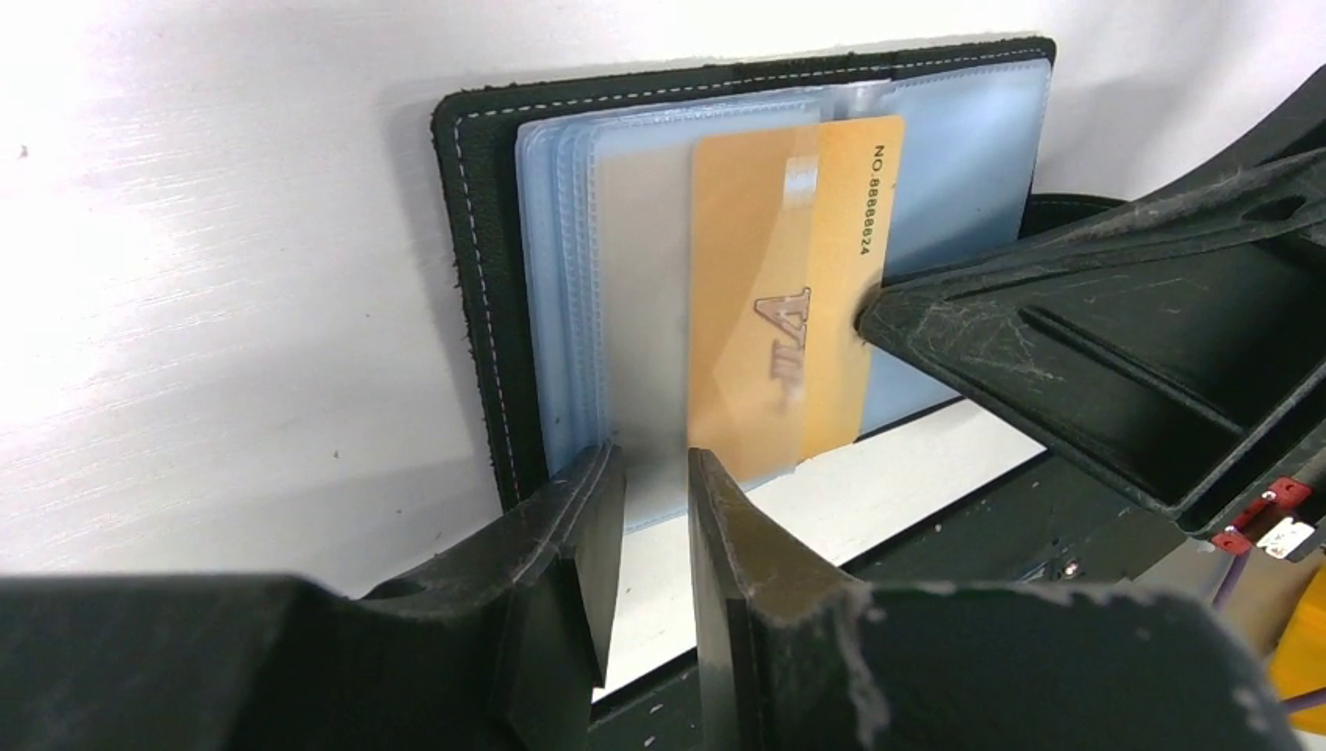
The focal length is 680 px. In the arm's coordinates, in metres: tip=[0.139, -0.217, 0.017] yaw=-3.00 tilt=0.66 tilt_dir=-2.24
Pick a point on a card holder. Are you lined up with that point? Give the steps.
Card holder: pixel (480, 118)
Where the gripper would land if it went straight down: (637, 444)
Offset right in the picture ≈ -0.027 m
Offset up in the picture ≈ 0.071 m
Picture right, in the arm's axes = (cos(yaw), sin(yaw)) = (cos(-3.00), sin(-3.00)) = (-0.990, -0.141)
Picture up, in the arm's axes = (-sin(yaw), cos(yaw)) = (0.141, -0.990)
Move = offset right × picture right + offset up × picture up = -0.027 × (-0.990, -0.141) + 0.071 × (0.141, -0.990) = (0.037, -0.066) m
Target = tip + move = (0.139, -0.217) + (0.037, -0.066) = (0.176, -0.283) m
Length of the move = √(0.037² + (-0.066)²) = 0.076 m
Lined up (within 0.02 m)? 0.076 ≥ 0.02, so no
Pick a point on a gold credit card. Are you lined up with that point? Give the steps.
Gold credit card: pixel (793, 186)
Where the gripper would land if it went straight down: (637, 444)
Offset right in the picture ≈ 0.036 m
Offset up in the picture ≈ 0.054 m
Picture right, in the arm's axes = (cos(yaw), sin(yaw)) = (cos(-3.00), sin(-3.00)) = (-0.990, -0.141)
Picture up, in the arm's axes = (-sin(yaw), cos(yaw)) = (0.141, -0.990)
Move = offset right × picture right + offset up × picture up = 0.036 × (-0.990, -0.141) + 0.054 × (0.141, -0.990) = (-0.028, -0.059) m
Target = tip + move = (0.139, -0.217) + (-0.028, -0.059) = (0.111, -0.276) m
Length of the move = √((-0.028)² + (-0.059)²) = 0.065 m
Lined up (within 0.02 m)? 0.065 ≥ 0.02, so no
